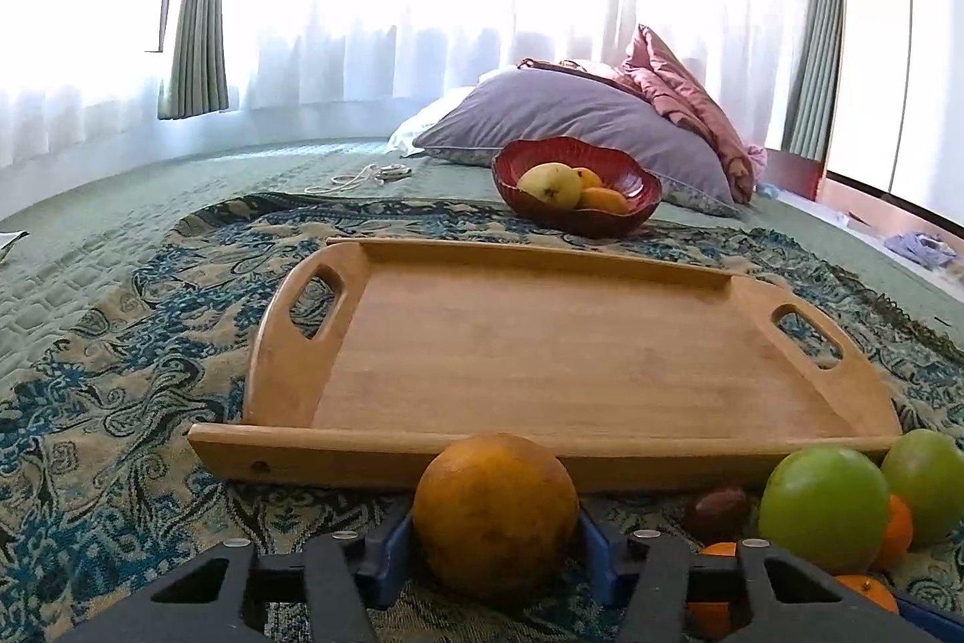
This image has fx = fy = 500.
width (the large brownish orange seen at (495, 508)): 0.049m
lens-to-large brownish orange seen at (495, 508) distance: 0.140m
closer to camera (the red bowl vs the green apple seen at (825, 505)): The green apple
